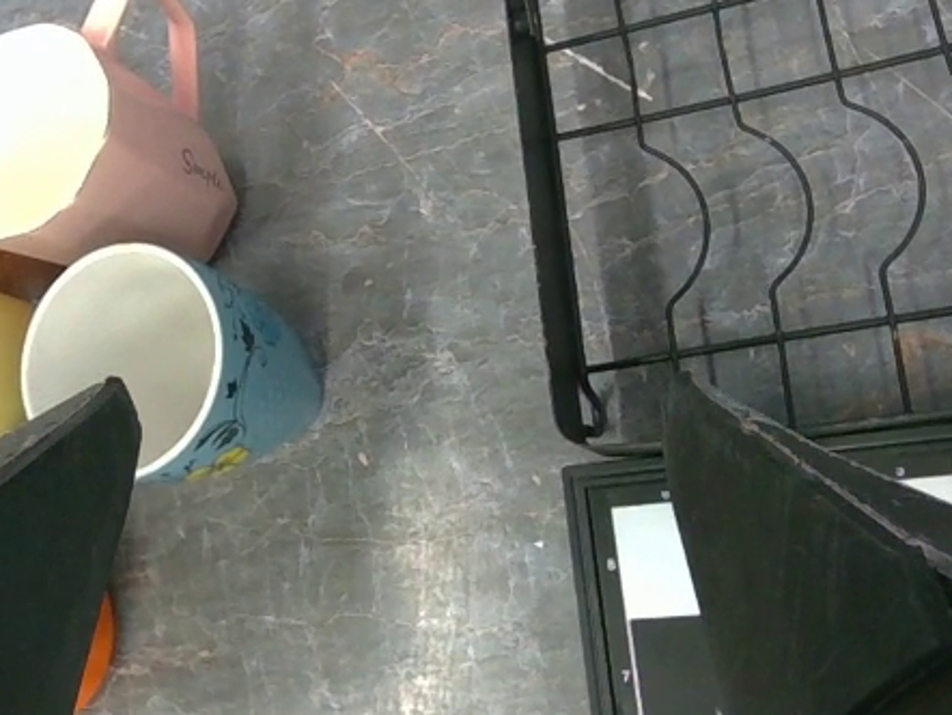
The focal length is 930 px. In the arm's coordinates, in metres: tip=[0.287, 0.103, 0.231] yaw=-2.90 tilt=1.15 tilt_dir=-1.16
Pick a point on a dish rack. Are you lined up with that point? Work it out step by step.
Dish rack: at (916, 7)
Going straight down, the gripper lands at: (593, 463)
Gap right in the picture ≈ 0.118 m
Gap up in the picture ≈ 0.154 m
Picture right, in the arm's axes = (cos(yaw), sin(yaw)) = (cos(-2.90), sin(-2.90)) = (-0.971, -0.239)
Picture up, in the arm's axes = (-sin(yaw), cos(yaw)) = (0.239, -0.971)
Move = gap right · picture right + gap up · picture up = 0.118 · (-0.971, -0.239) + 0.154 · (0.239, -0.971) = (-0.078, -0.178) m
Target = tip + move = (0.287, 0.103) + (-0.078, -0.178) = (0.209, -0.075) m
Distance to move = √((-0.078)² + (-0.178)²) = 0.194 m
Lined up (within 0.02 m)? 0.194 ≥ 0.02, so no
